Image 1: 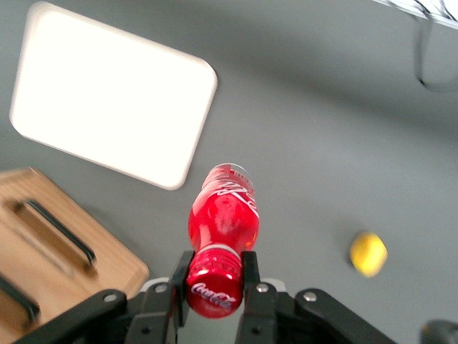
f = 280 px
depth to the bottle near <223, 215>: 0.162 m
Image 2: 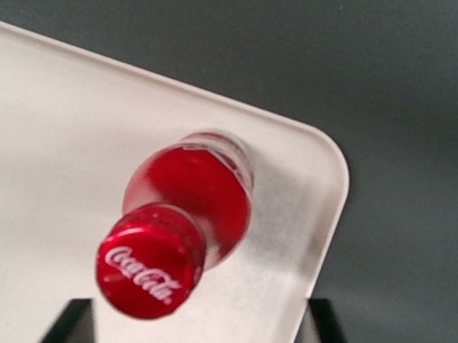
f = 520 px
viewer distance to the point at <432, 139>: 0.315 m
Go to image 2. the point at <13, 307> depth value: 0.329 m
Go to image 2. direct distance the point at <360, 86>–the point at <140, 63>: 0.134 m
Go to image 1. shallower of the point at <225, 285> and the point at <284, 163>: The point at <225, 285>
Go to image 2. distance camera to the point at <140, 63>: 0.312 m
